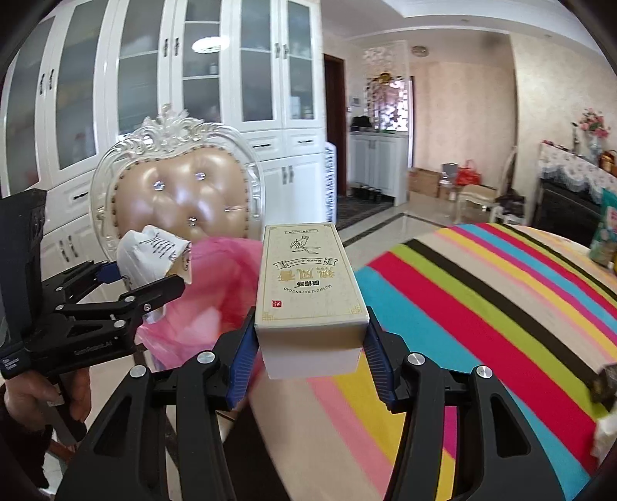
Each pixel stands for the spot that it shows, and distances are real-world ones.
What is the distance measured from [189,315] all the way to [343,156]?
321.7cm

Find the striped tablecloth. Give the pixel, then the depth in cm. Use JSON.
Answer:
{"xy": [482, 308], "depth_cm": 27.2}

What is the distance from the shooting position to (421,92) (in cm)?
303.8

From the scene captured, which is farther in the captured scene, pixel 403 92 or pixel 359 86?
pixel 359 86

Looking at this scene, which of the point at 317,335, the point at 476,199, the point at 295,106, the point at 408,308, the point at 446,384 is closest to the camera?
the point at 446,384

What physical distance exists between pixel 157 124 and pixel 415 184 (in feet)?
12.722

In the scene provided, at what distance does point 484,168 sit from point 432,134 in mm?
1057

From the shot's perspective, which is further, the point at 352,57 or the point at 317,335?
the point at 352,57

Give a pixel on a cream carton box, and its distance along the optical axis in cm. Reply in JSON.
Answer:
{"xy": [309, 285], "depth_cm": 11.6}

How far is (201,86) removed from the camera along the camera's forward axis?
0.986 metres

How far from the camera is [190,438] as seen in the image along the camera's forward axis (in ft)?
0.127

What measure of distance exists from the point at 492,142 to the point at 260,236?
12.384 ft

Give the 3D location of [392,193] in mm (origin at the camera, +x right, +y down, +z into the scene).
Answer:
(1095, -820, 3004)

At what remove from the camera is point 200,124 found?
0.579 meters

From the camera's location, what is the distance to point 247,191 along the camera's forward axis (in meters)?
0.709

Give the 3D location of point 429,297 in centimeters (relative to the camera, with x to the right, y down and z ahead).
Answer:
(17.0, 6.2, 30.7)

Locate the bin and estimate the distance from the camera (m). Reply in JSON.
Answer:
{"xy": [216, 293], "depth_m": 0.422}

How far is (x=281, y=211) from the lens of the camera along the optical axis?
172.8cm

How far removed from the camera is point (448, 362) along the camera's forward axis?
0.686 ft

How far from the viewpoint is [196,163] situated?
573 mm
